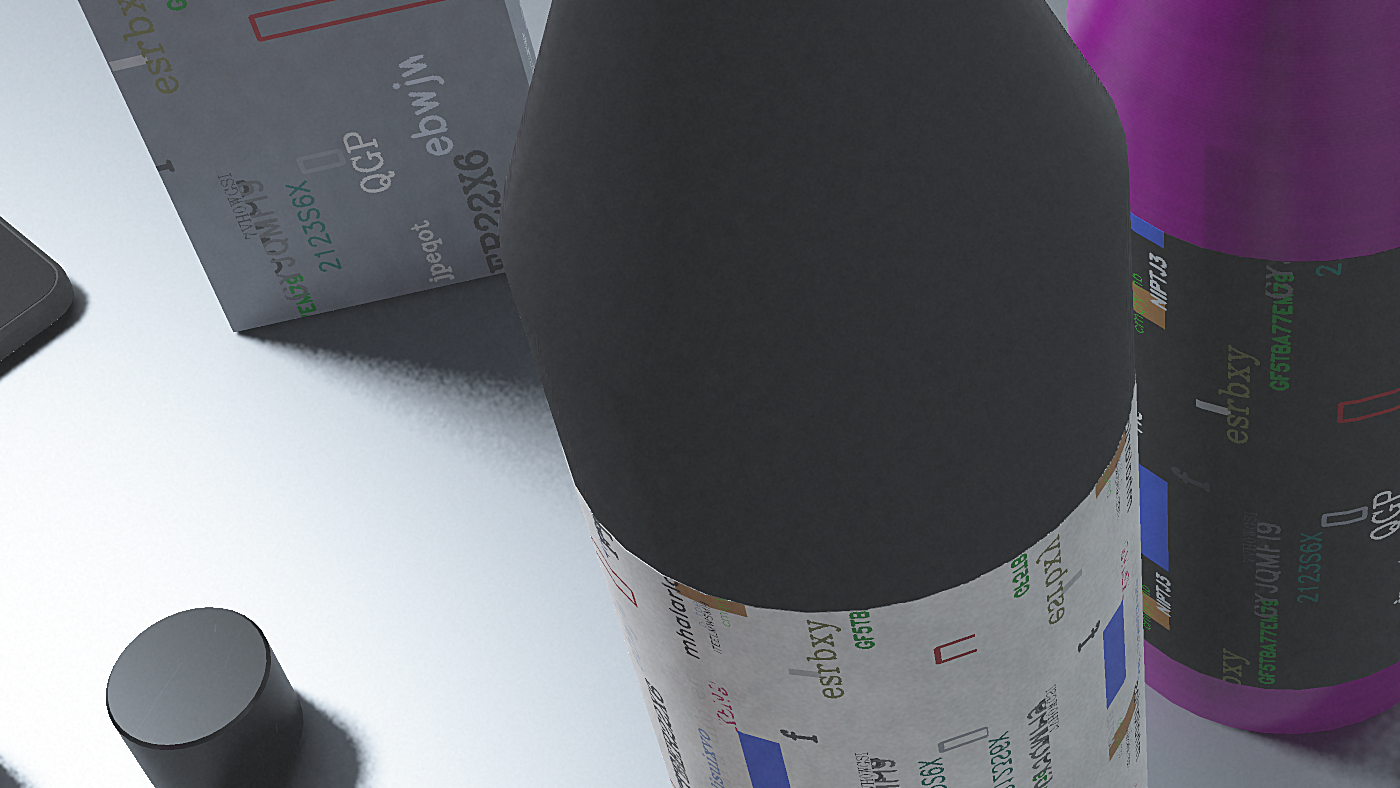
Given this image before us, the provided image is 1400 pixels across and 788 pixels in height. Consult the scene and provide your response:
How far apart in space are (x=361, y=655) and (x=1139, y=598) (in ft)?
0.661

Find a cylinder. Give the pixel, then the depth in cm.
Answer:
(205, 702), 44.0 cm

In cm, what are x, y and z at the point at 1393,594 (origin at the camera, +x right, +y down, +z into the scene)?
(12.1, 3.5, 39.5)

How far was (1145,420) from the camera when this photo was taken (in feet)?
1.230

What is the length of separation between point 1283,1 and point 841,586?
0.344 feet

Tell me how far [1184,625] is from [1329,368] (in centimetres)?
7.9

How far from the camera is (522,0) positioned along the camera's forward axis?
60.6 centimetres

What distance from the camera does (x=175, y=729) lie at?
0.437m

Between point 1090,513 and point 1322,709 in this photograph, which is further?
point 1322,709

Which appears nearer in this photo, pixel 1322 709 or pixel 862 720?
pixel 862 720

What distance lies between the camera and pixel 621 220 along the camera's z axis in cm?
24.5

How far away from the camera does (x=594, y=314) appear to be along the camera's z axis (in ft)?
0.830

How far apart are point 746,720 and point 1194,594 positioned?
130 mm

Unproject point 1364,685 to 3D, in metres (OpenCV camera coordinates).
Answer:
(0.121, 0.053, 0.413)

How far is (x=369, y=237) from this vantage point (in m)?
0.523

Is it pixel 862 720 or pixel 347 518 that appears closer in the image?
pixel 862 720

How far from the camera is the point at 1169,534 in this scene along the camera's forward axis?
39.2 centimetres

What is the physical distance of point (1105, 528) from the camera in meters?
0.289
